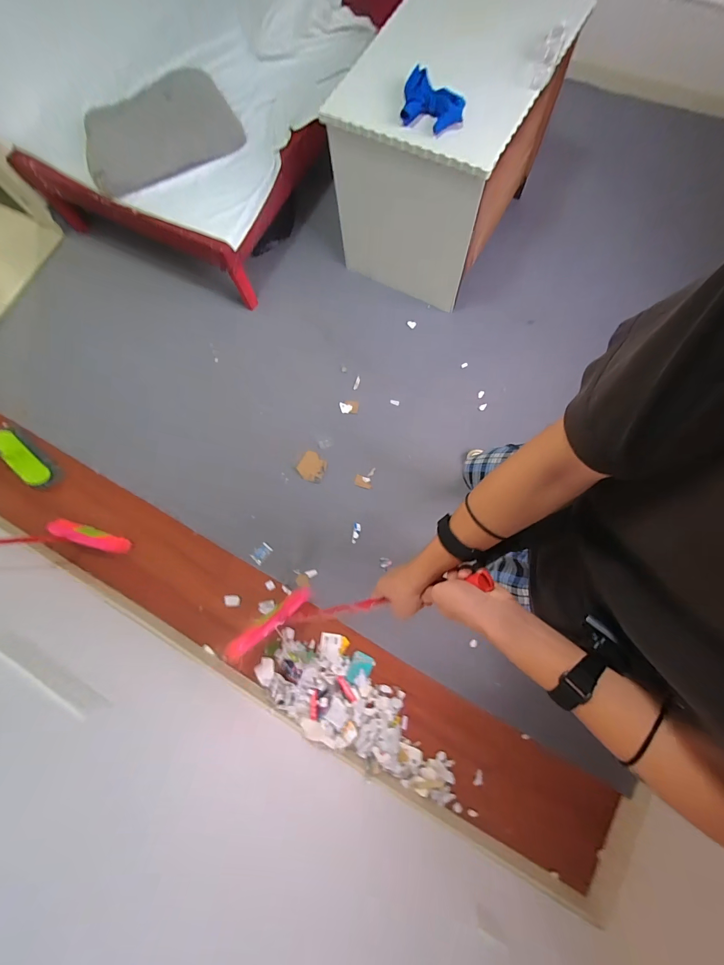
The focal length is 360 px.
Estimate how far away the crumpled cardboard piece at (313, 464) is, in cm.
151.0
